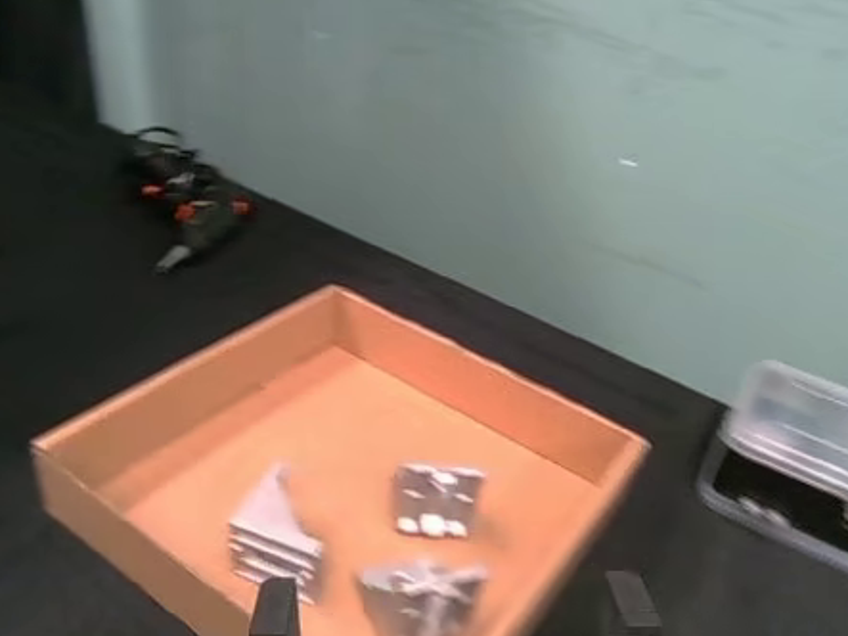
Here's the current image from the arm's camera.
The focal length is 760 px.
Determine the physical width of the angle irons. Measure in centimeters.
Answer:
About 3.8 centimeters across.
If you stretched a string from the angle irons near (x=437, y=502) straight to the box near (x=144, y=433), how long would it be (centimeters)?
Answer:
Somewhere around 14.3 centimeters.
